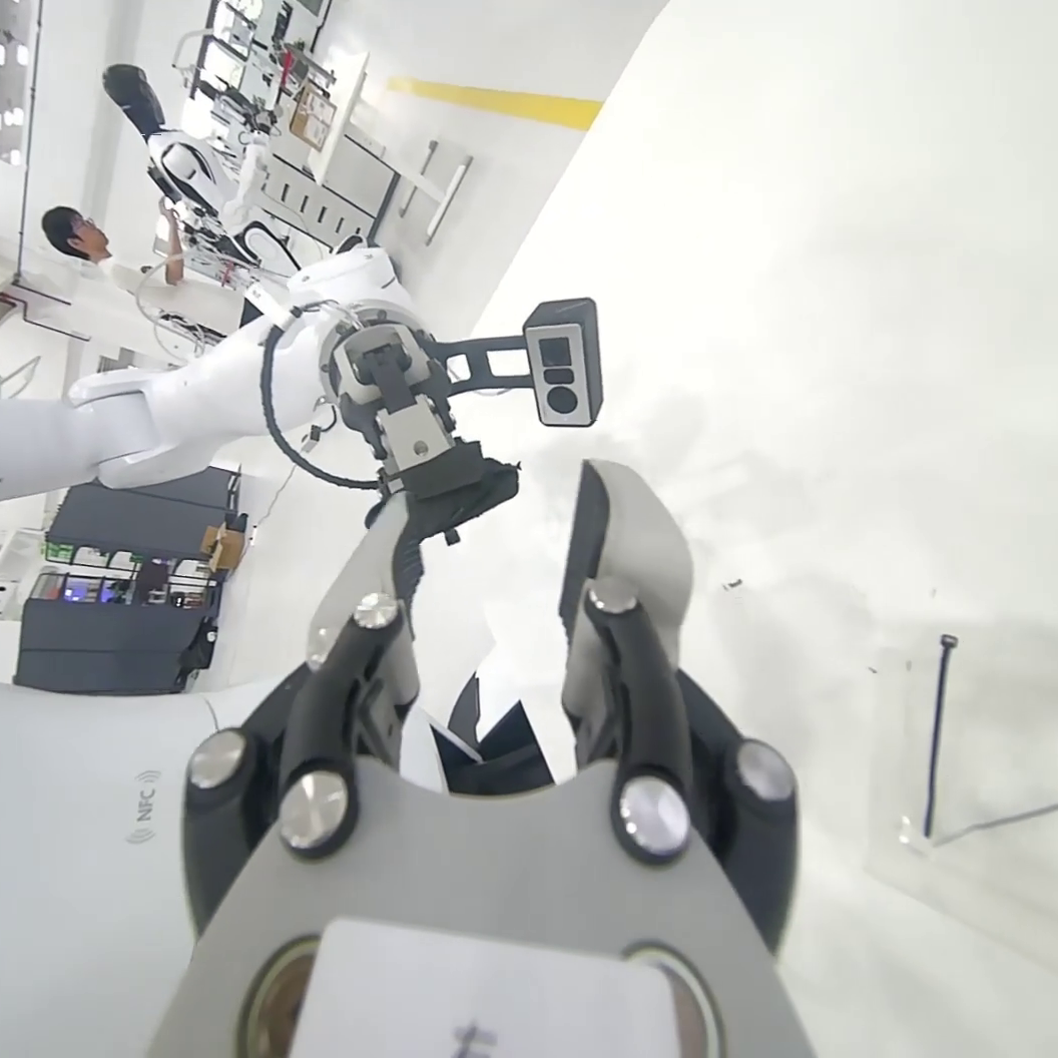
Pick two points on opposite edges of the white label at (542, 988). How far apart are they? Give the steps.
Physical size ≈ 3.6 cm
Edges: (309, 988), (669, 988)
Size in the image = 669 − 309 = 360 px
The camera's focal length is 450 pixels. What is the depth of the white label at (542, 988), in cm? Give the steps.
Depth = focal length × physical size / size in the image = 450 × 3.6 / 360 = 4.5 cm
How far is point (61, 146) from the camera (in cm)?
463.8
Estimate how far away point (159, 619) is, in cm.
404.6
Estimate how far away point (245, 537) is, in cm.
441.5
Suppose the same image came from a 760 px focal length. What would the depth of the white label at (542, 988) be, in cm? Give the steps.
Depth = focal length × physical size / size in the image = 760 × 3.6 / 360 = 7.6 cm
